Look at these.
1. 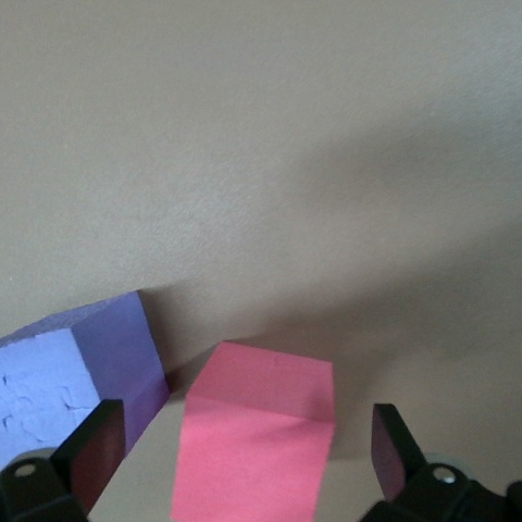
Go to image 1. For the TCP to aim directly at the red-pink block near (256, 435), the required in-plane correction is 0.1 in right and 0.2 in down.
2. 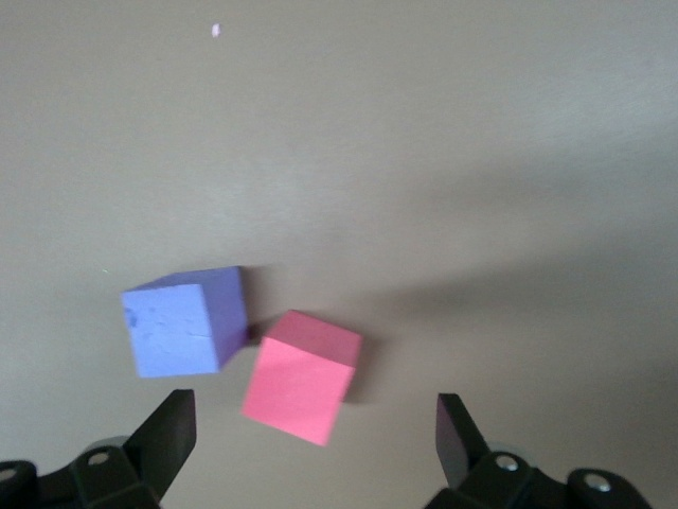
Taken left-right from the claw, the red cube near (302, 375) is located 0.6 in left.
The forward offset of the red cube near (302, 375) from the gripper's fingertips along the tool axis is 3.8 in.
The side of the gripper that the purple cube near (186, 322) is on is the left.
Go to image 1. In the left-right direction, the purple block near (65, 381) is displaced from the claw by 3.0 in left.
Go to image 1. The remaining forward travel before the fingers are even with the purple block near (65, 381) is 0.3 in.
